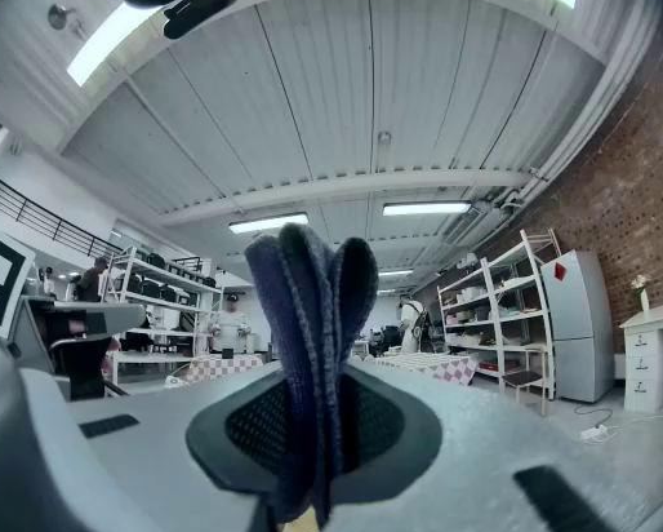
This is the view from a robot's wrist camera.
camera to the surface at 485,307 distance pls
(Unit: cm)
approx. 294.9 cm

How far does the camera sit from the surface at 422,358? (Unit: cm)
approx. 172.5 cm

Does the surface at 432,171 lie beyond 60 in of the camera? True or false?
true

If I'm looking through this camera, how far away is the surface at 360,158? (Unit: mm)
approx. 2020 mm

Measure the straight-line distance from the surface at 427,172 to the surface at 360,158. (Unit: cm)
approx. 88.1 cm

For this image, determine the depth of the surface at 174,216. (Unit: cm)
approx. 248.8 cm

